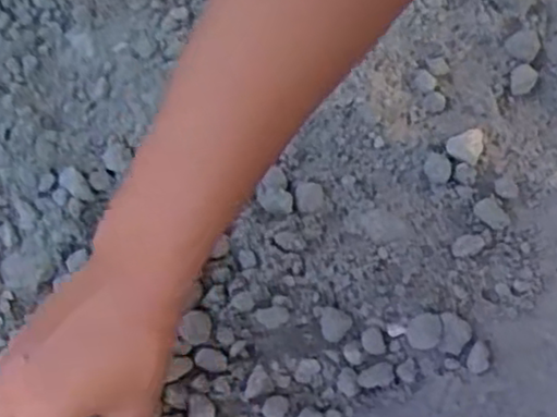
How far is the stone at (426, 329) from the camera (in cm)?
48.0
